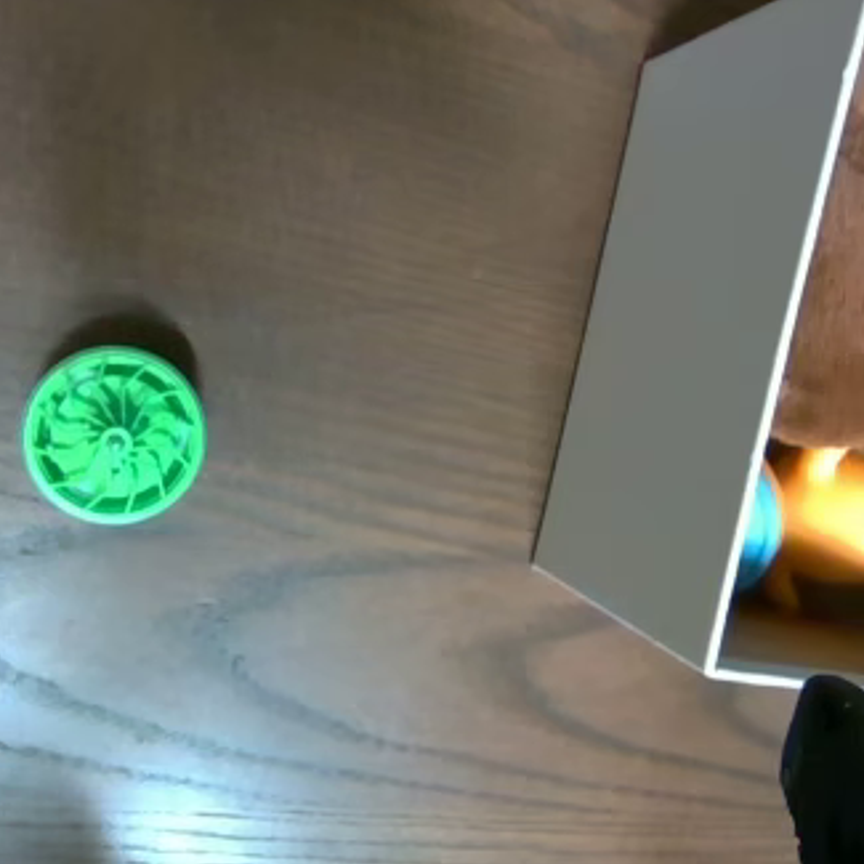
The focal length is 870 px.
Which side should I shove the green disc from, right or left, so it slides out of the frame across the more distant side edge?
left
Should a planner that only sees the right half of the picture be able to grasp the green disc?
no
